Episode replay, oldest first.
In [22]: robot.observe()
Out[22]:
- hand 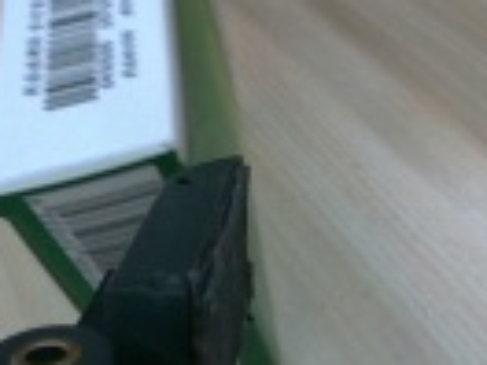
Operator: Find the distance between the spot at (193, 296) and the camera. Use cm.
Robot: 7.4
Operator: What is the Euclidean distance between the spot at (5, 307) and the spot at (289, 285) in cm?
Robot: 7.4
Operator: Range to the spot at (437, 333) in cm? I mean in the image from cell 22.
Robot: 18.5
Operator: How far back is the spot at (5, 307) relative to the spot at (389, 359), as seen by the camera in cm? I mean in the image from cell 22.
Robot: 3.1
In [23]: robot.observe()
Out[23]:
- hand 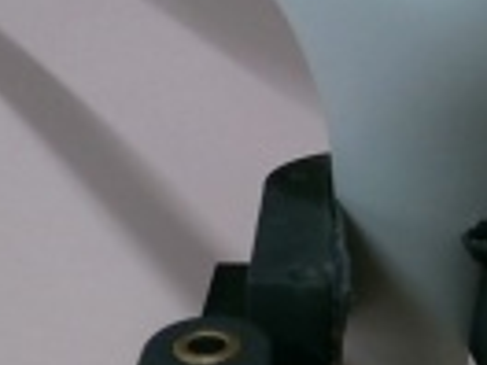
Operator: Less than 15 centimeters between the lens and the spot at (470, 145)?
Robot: Yes.
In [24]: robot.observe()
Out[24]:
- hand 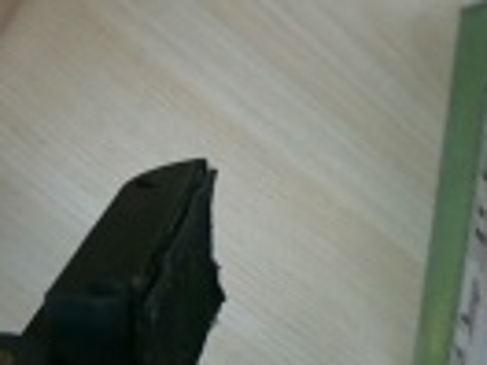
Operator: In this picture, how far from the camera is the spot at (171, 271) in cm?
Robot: 8.3
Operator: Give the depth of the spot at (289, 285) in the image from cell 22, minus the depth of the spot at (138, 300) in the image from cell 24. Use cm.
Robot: 12.6
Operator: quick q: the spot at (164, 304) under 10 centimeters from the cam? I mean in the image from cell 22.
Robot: Yes.
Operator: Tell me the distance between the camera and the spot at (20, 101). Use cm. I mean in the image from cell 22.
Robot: 12.0
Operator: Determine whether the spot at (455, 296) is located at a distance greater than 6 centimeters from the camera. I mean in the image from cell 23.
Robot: Yes.
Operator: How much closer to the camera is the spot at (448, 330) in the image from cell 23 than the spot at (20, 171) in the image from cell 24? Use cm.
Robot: 15.7
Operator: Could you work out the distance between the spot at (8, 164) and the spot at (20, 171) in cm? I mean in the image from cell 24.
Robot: 0.4
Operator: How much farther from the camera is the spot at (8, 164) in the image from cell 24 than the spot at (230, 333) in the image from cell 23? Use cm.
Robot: 17.9
